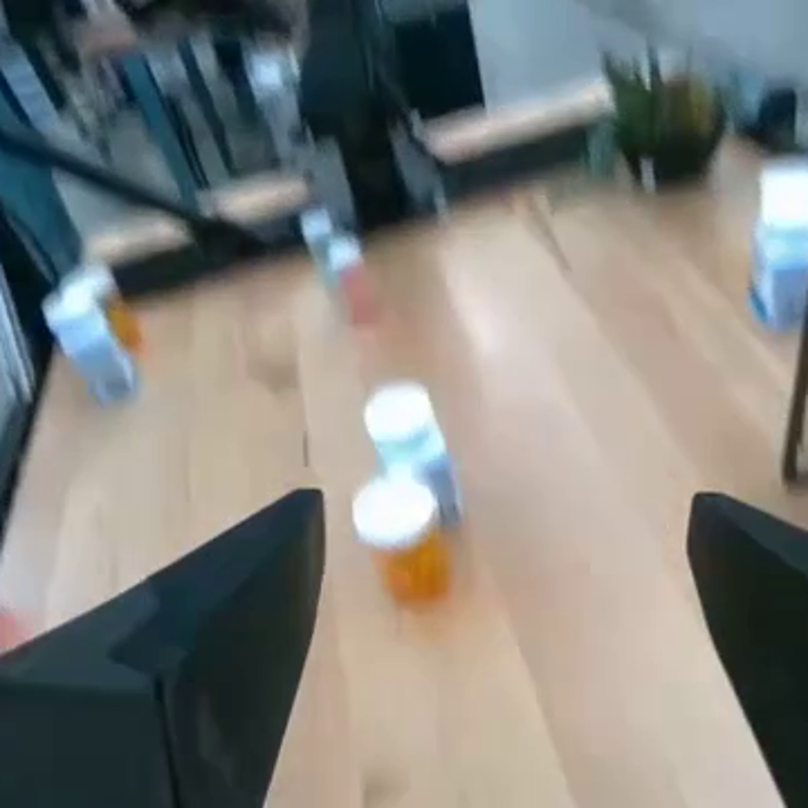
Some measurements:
How far is the bottle at <398, 414> displaced sideways from the gripper fingers? I need it in cm. Return JSON. Positive means right.
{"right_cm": -3.9}
In the left-right direction, how far is the cap at <393, 506> from the fingers? I need it in cm. Return JSON. Use signs: + is right.
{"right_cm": -3.9}
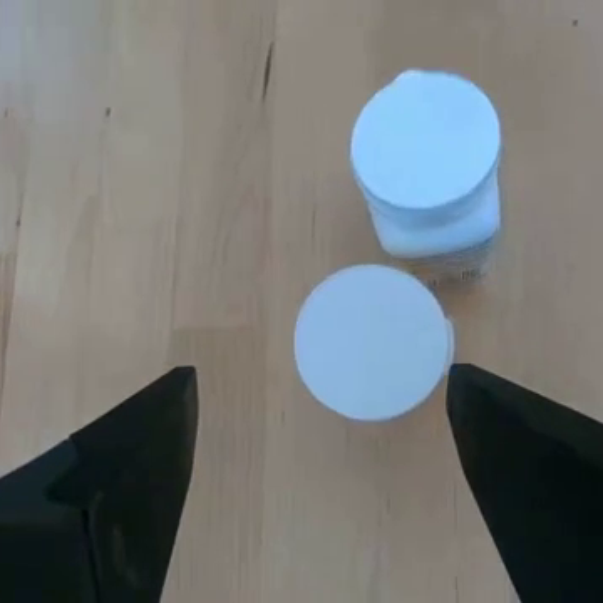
How far is the white cap at <374, 334> displaced sideways from the gripper fingers? I need it in cm. Return JSON. Count right as positive.
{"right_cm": 1.5}
In the left-right direction, how far is the white bottle at <426, 143> from the fingers? I need it in cm. Return JSON. Count right as positive.
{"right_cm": 2.7}
